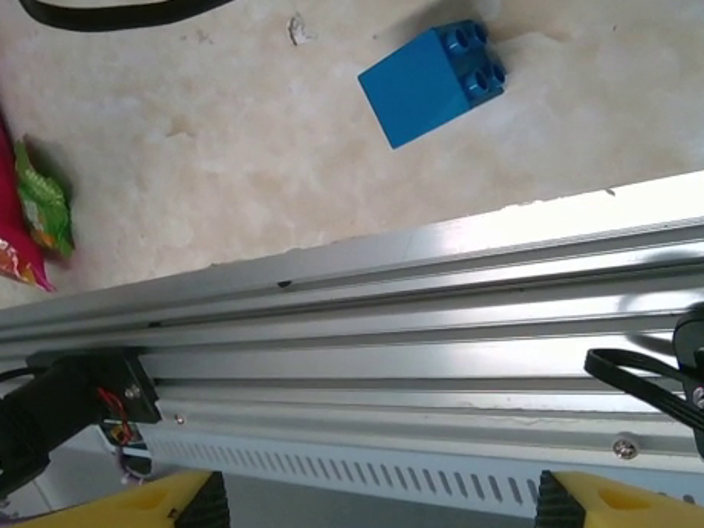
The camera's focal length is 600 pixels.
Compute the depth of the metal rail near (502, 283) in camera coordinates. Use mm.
Approx. 280mm.
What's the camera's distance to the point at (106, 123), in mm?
Approx. 391mm.
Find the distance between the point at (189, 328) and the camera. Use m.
Approx. 0.446m.
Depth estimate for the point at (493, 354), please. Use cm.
Approx. 29.1cm.
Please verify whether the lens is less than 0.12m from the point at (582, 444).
No.
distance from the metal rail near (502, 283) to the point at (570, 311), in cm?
Approx. 3.5cm.
